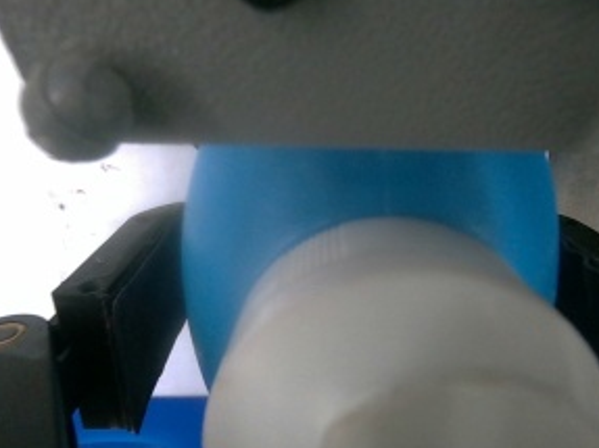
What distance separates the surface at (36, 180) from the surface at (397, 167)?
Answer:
about 27.1 cm
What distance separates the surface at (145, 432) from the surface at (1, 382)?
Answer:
about 27.4 cm
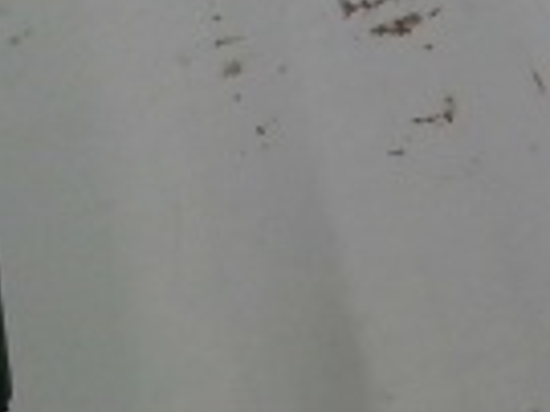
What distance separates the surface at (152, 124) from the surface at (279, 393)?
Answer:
about 8.9 cm
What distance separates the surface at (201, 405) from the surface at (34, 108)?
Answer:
about 10.4 cm
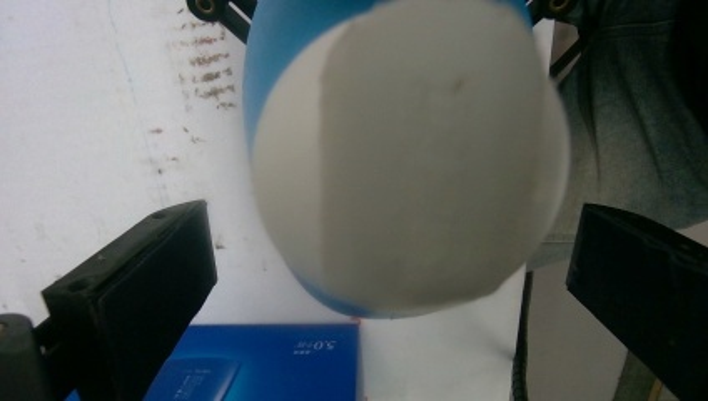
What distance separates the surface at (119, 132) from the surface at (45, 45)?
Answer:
about 7.3 cm
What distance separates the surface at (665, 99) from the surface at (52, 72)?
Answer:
about 53.0 cm
